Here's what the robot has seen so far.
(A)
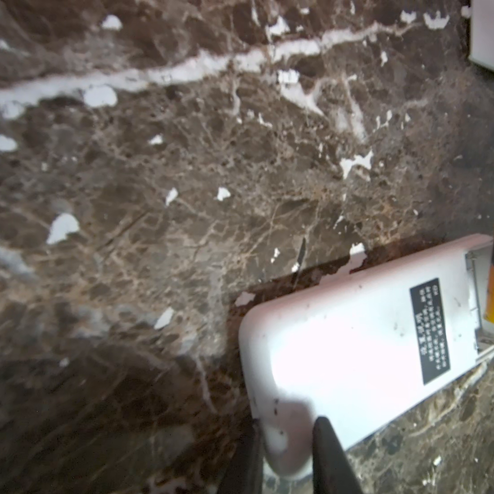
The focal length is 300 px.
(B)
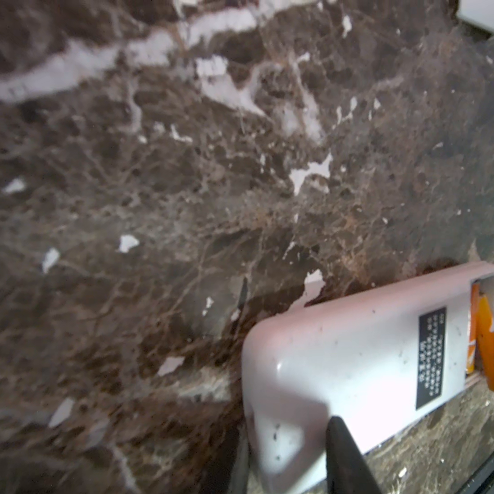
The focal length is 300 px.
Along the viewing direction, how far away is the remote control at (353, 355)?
9.6 centimeters
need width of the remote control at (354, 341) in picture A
5.4 centimeters
